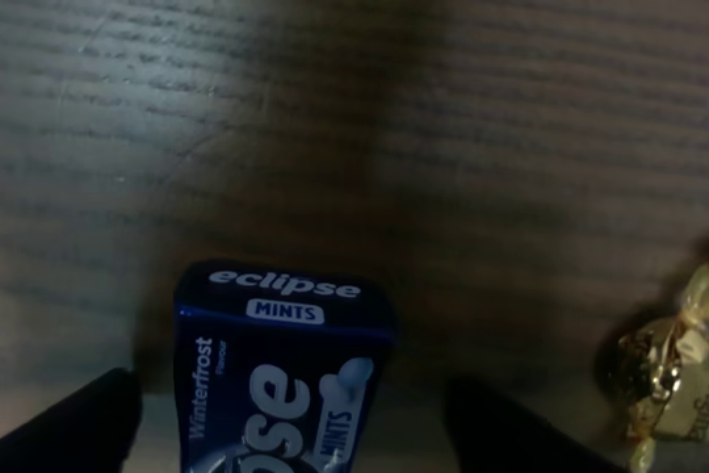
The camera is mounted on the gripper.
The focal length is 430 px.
When the blue pack is moved to the gold-wrapped candy, does it go right or left in the photo?
(1) left (2) right
=> (2) right
If the goal is to widen the gap to the blue pack, should the gripper travel up or down in the image?
(1) up (2) down
=> (2) down
